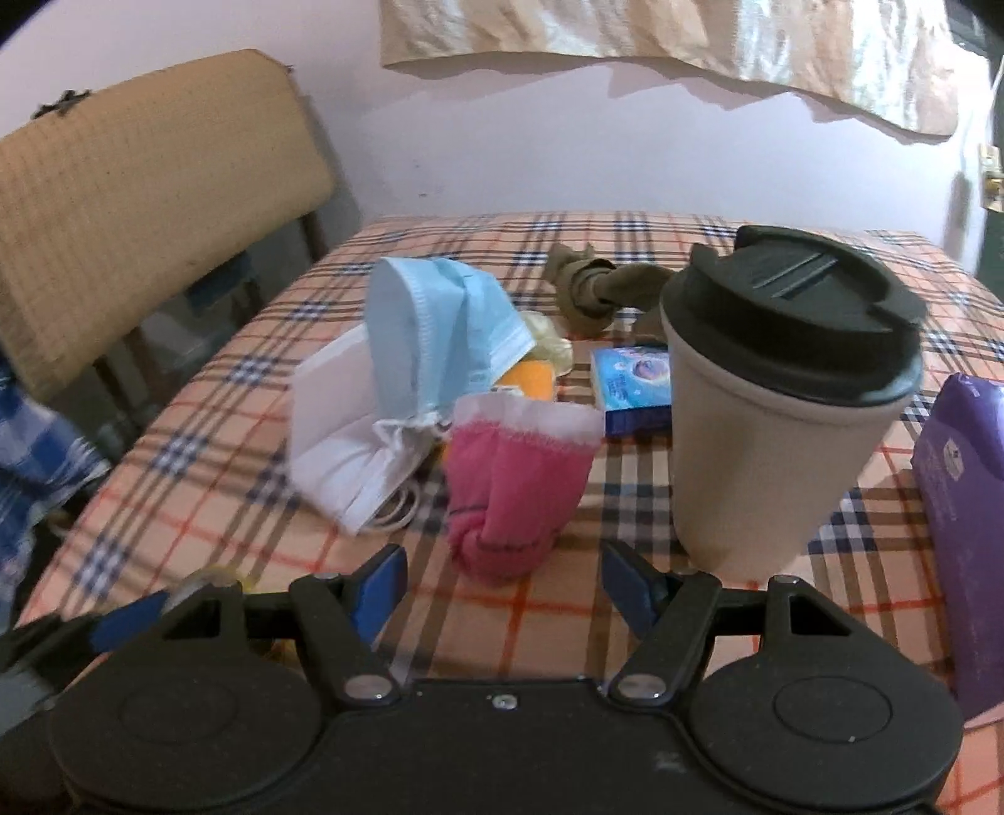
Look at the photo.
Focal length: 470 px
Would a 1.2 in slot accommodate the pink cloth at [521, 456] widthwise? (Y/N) N.
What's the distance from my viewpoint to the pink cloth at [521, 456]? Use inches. 6.7 in.
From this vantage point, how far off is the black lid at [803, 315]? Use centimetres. 9.2 cm.
